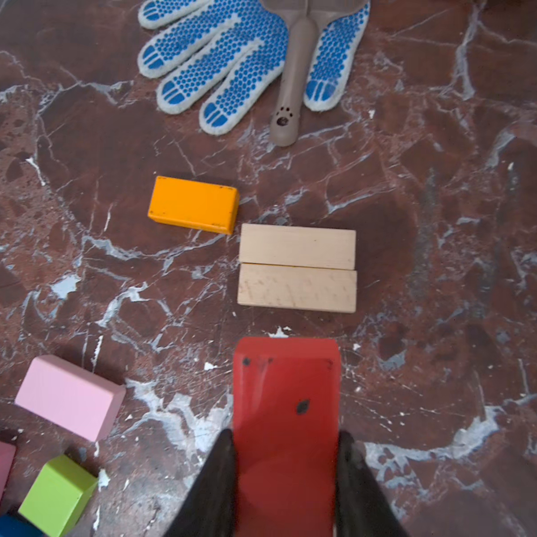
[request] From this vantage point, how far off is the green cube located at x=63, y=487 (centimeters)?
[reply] 18.3 centimeters
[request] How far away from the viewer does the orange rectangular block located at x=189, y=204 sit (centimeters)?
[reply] 20.8 centimeters
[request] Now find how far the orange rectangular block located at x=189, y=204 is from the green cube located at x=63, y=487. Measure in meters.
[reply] 0.180 meters
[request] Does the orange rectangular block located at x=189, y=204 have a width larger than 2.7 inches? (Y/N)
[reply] N
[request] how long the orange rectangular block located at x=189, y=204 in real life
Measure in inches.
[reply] 2.4 inches
